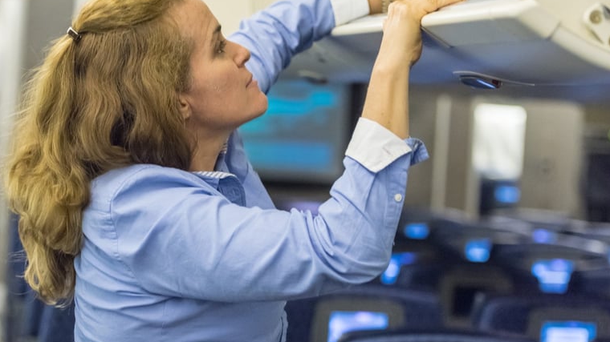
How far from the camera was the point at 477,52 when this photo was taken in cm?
163

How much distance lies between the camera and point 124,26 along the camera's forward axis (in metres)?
1.51

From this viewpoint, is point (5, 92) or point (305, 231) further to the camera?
point (5, 92)

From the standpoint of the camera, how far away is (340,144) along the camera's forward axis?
8.00 metres

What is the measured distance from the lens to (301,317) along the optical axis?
319 centimetres

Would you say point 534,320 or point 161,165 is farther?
point 534,320

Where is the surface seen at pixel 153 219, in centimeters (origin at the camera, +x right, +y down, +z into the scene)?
(-23, 7, 144)

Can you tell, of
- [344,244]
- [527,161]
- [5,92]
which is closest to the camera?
[344,244]

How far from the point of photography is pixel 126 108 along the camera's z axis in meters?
1.51

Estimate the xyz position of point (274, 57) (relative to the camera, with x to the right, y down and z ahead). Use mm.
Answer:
(-69, -255, 2078)

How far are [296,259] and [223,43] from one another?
46cm

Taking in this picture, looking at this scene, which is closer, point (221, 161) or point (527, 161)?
point (221, 161)

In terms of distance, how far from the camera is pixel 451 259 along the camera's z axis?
16.3ft

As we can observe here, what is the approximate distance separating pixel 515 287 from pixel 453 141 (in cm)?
493

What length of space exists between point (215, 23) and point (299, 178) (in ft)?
20.9

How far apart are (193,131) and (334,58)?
90 centimetres

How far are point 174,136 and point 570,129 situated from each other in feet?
28.2

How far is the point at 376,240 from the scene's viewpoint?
1357 millimetres

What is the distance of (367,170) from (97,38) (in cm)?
51

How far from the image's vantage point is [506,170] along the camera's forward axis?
958cm

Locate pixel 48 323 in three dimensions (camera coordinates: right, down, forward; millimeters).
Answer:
(-770, 458, 2790)

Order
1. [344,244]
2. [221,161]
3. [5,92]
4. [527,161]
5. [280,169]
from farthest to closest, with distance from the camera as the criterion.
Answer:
[527,161], [280,169], [5,92], [221,161], [344,244]

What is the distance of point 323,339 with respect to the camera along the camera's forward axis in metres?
2.88
